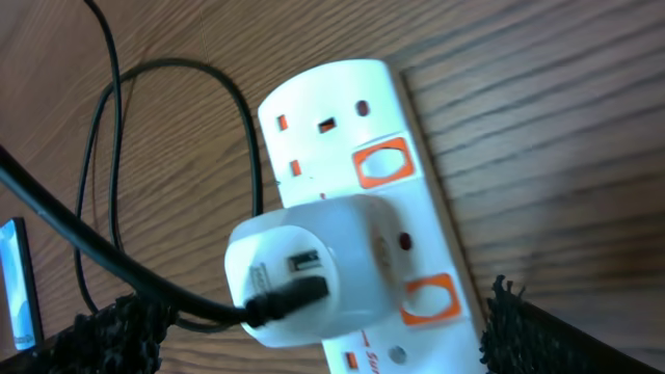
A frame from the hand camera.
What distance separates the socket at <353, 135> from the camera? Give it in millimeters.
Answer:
136 mm
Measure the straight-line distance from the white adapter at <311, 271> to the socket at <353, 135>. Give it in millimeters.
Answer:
57 mm
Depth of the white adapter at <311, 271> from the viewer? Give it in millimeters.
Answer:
110 mm
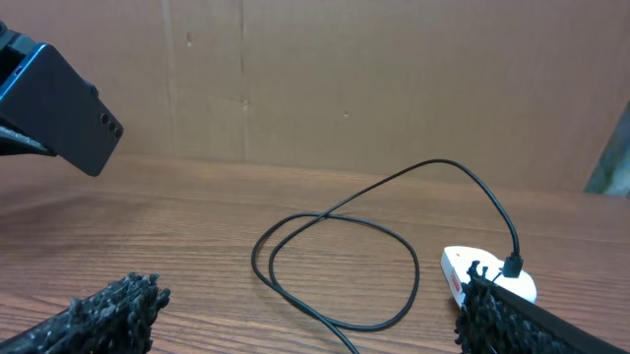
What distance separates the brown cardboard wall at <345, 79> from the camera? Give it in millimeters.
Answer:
571 mm
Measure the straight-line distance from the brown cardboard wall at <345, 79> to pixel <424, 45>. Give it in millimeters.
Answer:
144 mm
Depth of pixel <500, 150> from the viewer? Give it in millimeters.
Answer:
598 mm
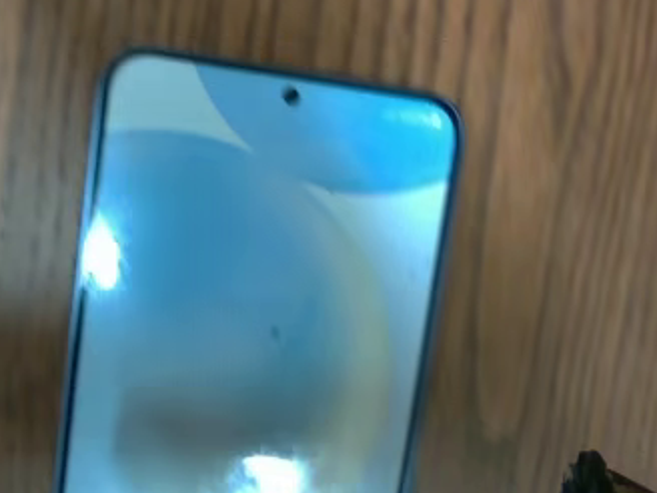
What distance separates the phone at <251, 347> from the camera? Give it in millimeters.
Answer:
139 mm
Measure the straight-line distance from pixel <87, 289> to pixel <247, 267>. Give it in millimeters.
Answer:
33 mm
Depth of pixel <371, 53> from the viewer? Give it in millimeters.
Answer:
147 mm
